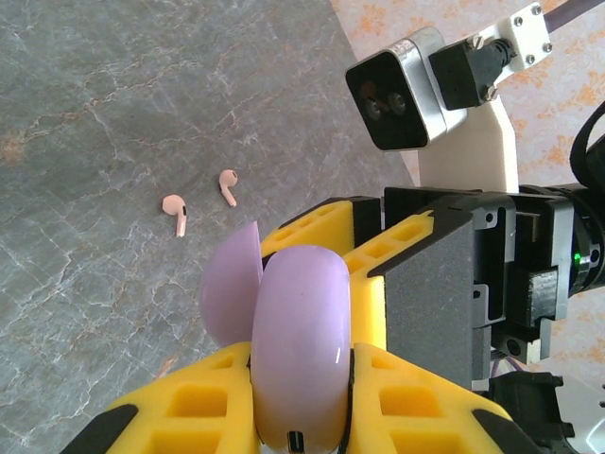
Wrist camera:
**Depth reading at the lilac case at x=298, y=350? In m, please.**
0.067

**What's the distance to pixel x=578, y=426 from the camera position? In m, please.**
0.357

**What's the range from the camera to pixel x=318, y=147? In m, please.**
0.472

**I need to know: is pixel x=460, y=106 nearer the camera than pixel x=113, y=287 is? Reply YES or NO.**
YES

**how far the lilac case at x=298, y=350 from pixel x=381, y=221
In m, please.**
0.126

